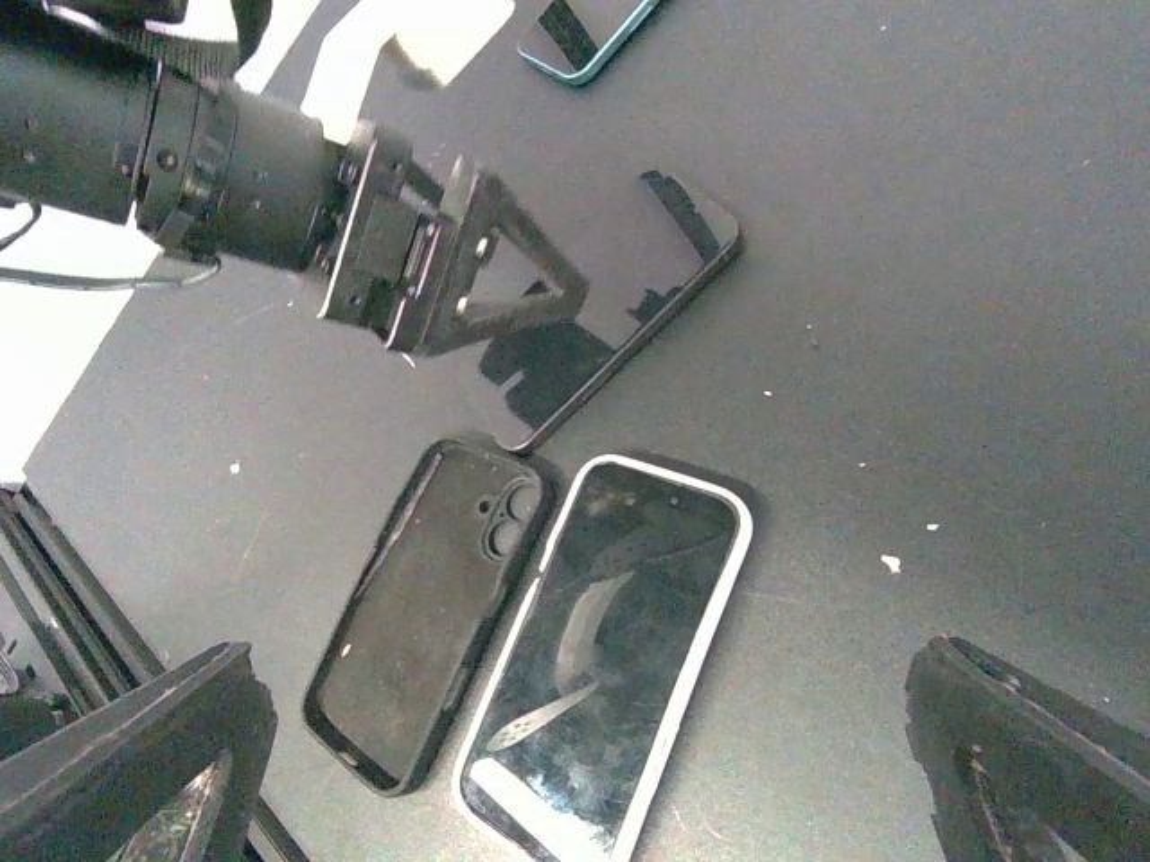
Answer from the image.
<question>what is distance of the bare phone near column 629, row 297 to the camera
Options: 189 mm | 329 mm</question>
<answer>329 mm</answer>
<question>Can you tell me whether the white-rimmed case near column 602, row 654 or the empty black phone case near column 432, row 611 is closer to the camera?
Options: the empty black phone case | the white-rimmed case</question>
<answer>the white-rimmed case</answer>
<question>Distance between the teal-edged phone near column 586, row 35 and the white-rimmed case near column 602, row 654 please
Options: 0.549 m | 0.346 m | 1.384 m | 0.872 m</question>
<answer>0.346 m</answer>
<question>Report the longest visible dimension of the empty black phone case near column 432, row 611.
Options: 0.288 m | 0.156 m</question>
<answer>0.156 m</answer>
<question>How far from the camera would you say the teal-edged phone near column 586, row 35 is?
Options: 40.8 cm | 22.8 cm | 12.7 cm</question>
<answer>40.8 cm</answer>
